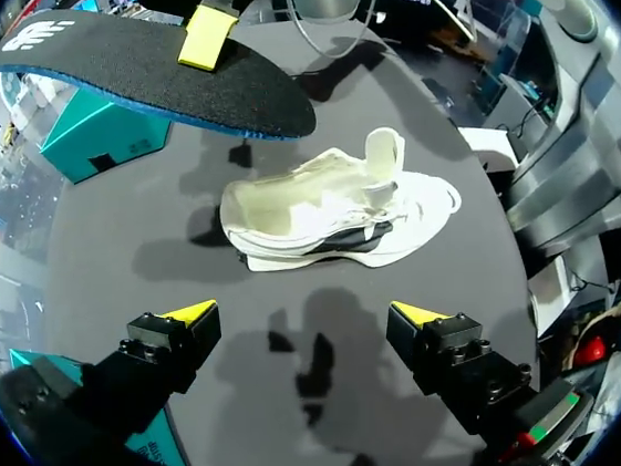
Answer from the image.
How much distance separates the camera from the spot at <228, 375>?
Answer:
The depth is 9.5 inches.
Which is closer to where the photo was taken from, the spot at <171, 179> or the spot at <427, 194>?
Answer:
I'd say the spot at <427, 194>.
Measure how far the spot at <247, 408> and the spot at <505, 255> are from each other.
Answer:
approx 18.1 inches
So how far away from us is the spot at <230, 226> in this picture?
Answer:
Roughly 8.6 inches from the viewpoint.
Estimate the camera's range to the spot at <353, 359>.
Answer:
10.0 inches.
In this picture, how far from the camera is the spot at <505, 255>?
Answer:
Around 11.9 inches.
